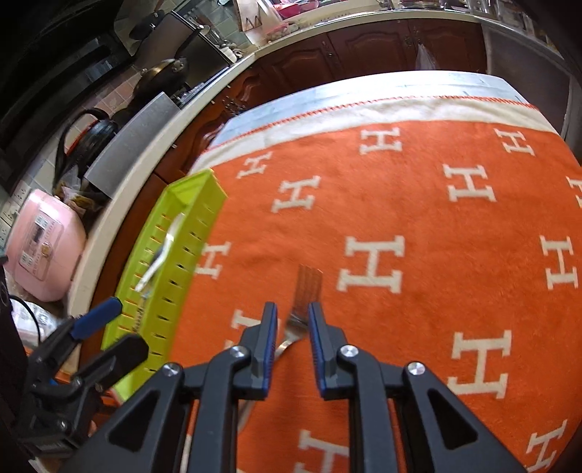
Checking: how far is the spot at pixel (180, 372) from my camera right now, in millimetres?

65 millimetres

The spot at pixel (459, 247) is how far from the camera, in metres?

0.128 metres

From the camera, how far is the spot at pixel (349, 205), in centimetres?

19.0 centimetres

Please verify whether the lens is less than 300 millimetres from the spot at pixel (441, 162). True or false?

true

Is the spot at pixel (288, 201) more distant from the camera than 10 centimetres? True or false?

true

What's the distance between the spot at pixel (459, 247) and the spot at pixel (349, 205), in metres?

0.101 metres

